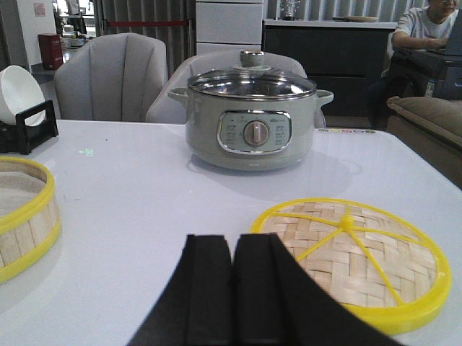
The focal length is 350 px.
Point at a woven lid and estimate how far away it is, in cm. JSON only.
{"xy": [360, 256], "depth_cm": 36.9}
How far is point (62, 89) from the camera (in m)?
1.449
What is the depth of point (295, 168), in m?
0.660
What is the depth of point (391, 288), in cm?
34.1
